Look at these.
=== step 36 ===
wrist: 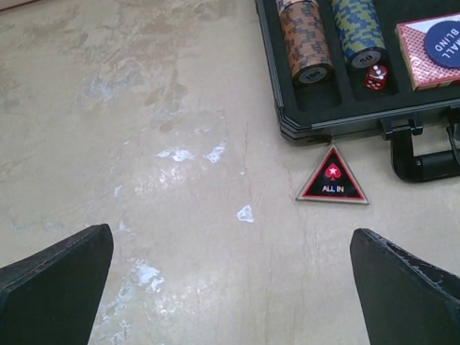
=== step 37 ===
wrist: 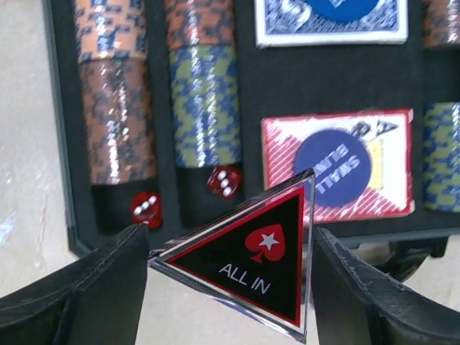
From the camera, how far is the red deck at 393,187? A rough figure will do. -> 244 mm
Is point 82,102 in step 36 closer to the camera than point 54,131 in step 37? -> no
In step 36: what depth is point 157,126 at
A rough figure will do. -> 432 mm
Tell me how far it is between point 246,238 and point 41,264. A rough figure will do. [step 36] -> 294 mm
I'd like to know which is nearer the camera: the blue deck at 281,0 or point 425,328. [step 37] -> point 425,328
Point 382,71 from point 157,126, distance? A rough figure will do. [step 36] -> 232 mm
